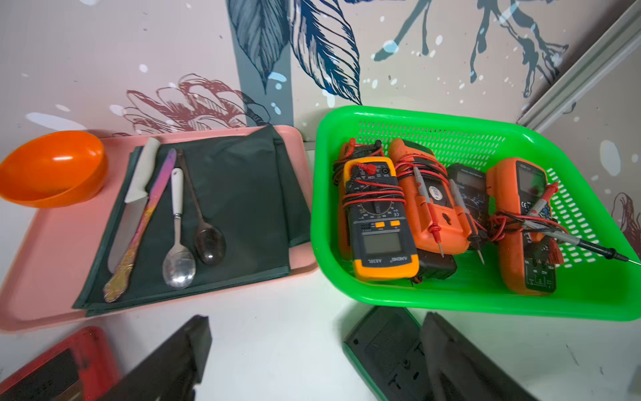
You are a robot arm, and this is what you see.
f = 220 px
In cm, what are the coordinates of the yellow-cased multimeter in a camera-aligned frame (x right, y down, z forward) whose origin is the gripper's fingertip point?
Answer: 7.3, 0.3, 14.9
